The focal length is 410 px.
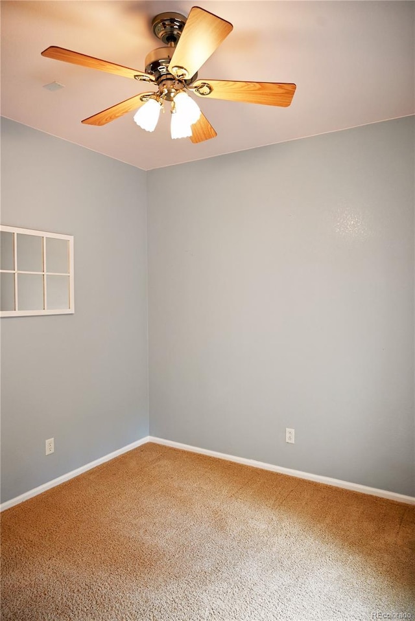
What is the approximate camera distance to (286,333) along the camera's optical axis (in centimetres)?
311

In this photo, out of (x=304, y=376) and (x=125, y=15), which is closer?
(x=125, y=15)

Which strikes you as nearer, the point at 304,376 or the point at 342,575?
the point at 342,575

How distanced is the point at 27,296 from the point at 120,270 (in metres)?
0.95

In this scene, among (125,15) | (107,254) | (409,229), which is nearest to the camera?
(125,15)

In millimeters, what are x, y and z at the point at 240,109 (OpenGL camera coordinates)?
(206, 1246, -2508)

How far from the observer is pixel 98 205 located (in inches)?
130

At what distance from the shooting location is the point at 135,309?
3705 millimetres

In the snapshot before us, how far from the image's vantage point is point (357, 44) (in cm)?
187

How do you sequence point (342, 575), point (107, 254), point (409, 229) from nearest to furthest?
point (342, 575) → point (409, 229) → point (107, 254)

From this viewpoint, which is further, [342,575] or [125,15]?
[342,575]

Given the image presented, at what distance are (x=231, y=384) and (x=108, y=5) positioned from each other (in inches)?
103

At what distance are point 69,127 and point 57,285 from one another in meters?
1.10

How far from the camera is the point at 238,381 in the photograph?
11.0ft

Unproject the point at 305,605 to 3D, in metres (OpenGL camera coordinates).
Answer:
(0.44, -1.32, -1.82)

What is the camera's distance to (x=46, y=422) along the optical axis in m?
2.90

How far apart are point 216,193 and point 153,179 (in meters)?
0.71

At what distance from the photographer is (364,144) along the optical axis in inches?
109

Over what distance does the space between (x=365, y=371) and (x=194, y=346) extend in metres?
1.44

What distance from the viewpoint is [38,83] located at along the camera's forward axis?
217 cm

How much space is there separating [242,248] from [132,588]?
237 cm

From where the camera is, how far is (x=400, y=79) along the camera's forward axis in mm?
2184

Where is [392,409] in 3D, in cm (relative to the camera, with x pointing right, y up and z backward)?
(124, -66, -271)
